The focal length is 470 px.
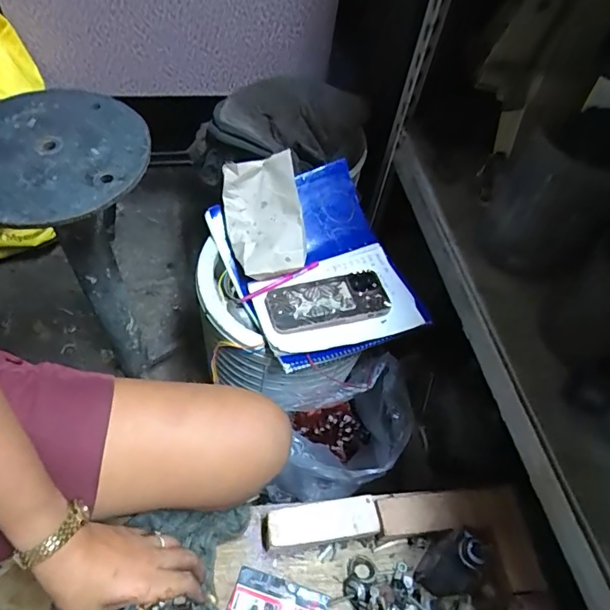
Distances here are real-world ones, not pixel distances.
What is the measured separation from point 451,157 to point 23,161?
59.7 centimetres

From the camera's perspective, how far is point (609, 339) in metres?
0.536

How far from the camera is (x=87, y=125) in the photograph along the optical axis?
511 millimetres

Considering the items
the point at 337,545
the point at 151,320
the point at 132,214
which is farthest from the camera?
the point at 132,214

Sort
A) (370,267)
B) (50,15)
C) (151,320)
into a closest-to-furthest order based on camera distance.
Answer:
(370,267) → (50,15) → (151,320)

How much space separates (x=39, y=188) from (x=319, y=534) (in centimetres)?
46.3

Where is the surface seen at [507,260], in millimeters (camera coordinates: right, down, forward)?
(266, -57, 652)

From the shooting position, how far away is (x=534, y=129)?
661 millimetres

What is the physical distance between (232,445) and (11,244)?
0.893 meters

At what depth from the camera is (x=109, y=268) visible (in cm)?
65.1

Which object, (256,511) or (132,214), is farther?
(132,214)

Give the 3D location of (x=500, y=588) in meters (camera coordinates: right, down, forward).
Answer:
(0.208, 0.304, 0.505)

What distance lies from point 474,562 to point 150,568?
11.47 inches

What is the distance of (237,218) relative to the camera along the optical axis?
69.5 cm

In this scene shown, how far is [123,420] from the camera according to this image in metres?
0.405

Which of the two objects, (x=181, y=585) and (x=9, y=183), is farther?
(x=9, y=183)

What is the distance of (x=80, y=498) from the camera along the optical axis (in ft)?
1.244

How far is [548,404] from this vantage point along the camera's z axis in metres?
0.561

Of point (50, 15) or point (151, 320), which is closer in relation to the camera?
point (50, 15)

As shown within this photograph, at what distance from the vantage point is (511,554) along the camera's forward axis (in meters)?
0.507

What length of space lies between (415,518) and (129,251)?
933mm

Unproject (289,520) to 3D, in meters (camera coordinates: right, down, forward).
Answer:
(-0.018, 0.236, 0.502)

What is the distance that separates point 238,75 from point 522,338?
0.709 m
